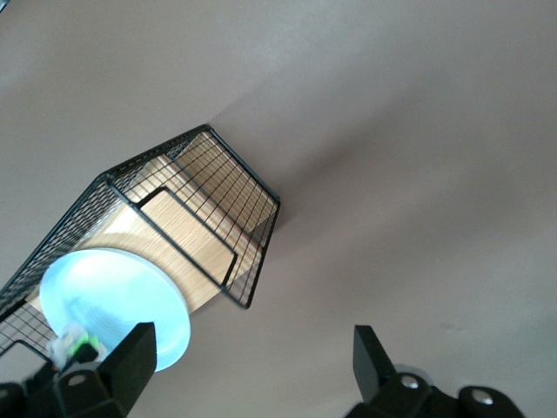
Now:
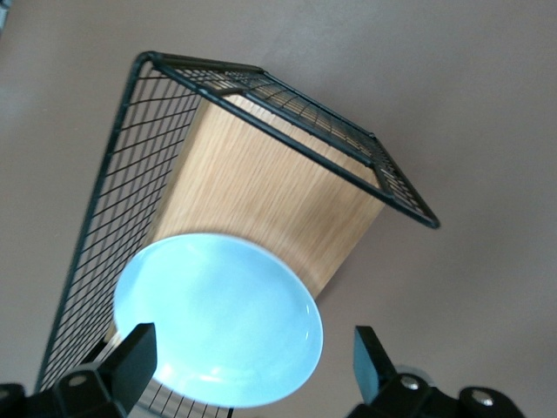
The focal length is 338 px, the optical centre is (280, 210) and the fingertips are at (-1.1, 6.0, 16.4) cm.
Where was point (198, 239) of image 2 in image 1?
[116, 257]
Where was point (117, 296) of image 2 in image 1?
[44, 277]
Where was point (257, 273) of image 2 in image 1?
[154, 288]
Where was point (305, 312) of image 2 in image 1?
[181, 322]
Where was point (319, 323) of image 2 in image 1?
[188, 332]
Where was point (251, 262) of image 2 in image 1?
[152, 280]
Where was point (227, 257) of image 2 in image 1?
[135, 274]
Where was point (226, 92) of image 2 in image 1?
[144, 201]
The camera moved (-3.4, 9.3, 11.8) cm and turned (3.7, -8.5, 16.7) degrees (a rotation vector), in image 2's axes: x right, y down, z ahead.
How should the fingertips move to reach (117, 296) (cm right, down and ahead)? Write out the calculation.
In image 1: (44, 277)
Lens distortion: small
With the camera's turn undone = (44, 277) rotated by (-3.7, 8.5, -16.7) degrees = (137, 348)
Shift in y = 348 - 296 = 52 px
Pixels from centre = 348 - 210 = 138 px
Depth = (focal length * move down - pixels from centre * move ahead) / shift = (338 * 9.3 - 138 * 11.8) / 52 = (3143.4 - 1628.4) / 52 = 1515 / 52 = 29.1 cm
Right of the camera ≈ -14.2 cm
Down from the camera ≈ 7.5 cm
From the fingertips = (right, down, depth) - fingertips = (-14.2, 7.5, 29.1) - (-1.1, 6.0, 16.4) = (-13.1, 1.5, 12.7) cm
If I closed now, would that point be between the fingertips? no
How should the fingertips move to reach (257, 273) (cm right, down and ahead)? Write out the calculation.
In image 1: (154, 288)
Lens distortion: small
With the camera's turn undone = (154, 288) rotated by (-3.7, 8.5, -16.7) degrees = (236, 333)
Shift in y = 333 - 273 = 60 px
Pixels from centre = 333 - 210 = 123 px
Depth = (focal length * move down - pixels from centre * move ahead) / shift = (338 * 9.3 - 123 * 11.8) / 60 = (3143.4 - 1451.4) / 60 = 1692 / 60 = 28.2 cm
Right of the camera = (x - centre x) * depth / focal length = (257 - 280) * 28.2 / 338 = -1.9 cm
Down from the camera = (y - centre y) * depth / focal length = (273 - 210) * 28.2 / 338 = 5.3 cm
From the fingertips = (right, down, depth) - fingertips = (-1.9, 5.3, 28.2) - (-1.1, 6.0, 16.4) = (-0.8, -0.7, 11.8) cm
If I closed now, would that point be between the fingertips? no
